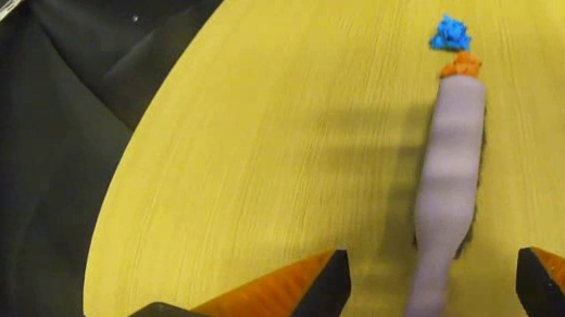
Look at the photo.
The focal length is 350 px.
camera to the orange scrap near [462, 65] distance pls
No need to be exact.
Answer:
Somewhere near 265 mm.
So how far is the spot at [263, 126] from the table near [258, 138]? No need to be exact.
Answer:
approx 15 mm
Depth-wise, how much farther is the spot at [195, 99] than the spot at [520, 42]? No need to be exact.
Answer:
Looks like 141 mm.
